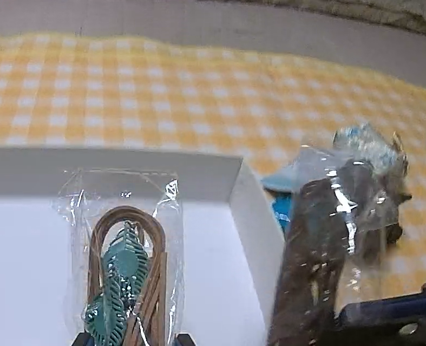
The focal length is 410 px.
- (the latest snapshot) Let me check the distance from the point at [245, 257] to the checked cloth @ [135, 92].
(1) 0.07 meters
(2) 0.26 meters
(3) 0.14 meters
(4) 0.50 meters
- (2)
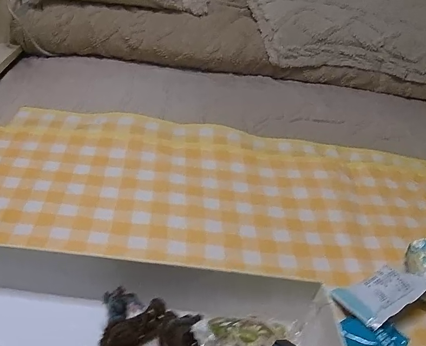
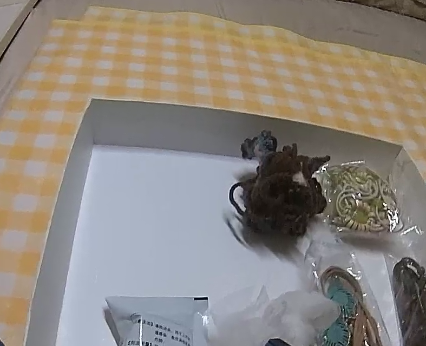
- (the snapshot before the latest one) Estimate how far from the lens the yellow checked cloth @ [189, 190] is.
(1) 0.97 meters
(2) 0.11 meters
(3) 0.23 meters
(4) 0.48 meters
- (4)
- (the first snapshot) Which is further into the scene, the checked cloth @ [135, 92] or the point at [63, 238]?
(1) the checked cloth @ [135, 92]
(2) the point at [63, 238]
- (1)
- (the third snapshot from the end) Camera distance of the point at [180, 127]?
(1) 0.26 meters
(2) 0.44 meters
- (2)
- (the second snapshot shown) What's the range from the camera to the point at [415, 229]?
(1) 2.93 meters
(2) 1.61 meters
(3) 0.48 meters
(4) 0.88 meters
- (3)
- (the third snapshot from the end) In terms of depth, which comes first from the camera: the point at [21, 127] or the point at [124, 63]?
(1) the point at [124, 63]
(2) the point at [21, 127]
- (2)
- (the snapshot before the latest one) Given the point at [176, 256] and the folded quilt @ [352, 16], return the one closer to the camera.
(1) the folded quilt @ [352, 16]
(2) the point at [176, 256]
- (2)
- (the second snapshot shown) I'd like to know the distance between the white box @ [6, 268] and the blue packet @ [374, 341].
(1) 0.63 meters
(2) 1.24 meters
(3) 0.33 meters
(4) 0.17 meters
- (3)
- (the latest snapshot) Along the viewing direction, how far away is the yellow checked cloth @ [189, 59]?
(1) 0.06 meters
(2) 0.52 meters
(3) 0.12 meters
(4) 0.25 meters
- (2)
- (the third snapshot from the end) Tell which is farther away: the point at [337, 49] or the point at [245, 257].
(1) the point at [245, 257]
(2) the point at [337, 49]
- (2)
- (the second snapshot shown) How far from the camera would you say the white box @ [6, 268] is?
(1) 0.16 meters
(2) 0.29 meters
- (2)
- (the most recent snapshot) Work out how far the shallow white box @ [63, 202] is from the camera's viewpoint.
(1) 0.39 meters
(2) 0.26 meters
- (2)
